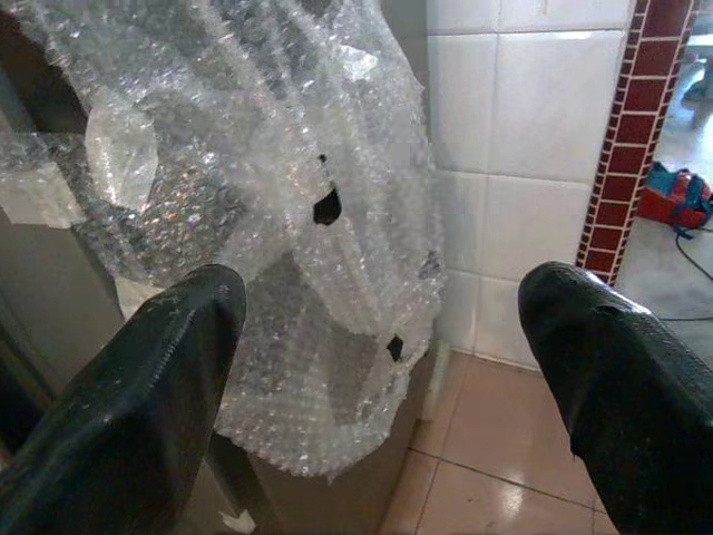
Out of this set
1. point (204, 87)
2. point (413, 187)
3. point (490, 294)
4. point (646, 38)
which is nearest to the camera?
point (204, 87)

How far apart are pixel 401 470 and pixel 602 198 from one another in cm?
62.4

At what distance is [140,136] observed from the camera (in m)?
0.224

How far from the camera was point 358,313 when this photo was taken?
0.354 meters

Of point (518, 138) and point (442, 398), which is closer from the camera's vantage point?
point (518, 138)

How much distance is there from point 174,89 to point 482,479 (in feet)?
2.912

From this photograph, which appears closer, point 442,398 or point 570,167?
point 570,167

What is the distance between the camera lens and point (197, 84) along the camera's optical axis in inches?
8.69

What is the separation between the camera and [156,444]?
2.43 inches

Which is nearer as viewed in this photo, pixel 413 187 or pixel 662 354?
pixel 662 354

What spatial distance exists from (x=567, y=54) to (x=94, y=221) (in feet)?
2.220

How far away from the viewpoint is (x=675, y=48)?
605mm

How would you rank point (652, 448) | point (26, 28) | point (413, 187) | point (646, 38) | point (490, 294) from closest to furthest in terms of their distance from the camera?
point (652, 448) → point (26, 28) → point (413, 187) → point (646, 38) → point (490, 294)

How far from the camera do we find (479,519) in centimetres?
82.9

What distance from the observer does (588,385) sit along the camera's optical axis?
0.076m

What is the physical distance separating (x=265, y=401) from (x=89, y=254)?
0.505 feet

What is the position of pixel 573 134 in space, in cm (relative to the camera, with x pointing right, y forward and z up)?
(34.2, 72.3, 21.0)

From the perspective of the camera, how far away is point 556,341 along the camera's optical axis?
8.7 centimetres

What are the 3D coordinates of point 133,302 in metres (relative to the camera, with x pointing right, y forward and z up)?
(-0.131, 0.268, -0.021)

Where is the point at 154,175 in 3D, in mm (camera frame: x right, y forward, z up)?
(-103, 234, 46)

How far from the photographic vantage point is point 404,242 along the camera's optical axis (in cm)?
38.5

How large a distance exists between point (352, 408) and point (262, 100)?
0.276 metres

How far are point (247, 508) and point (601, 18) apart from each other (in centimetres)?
76.0
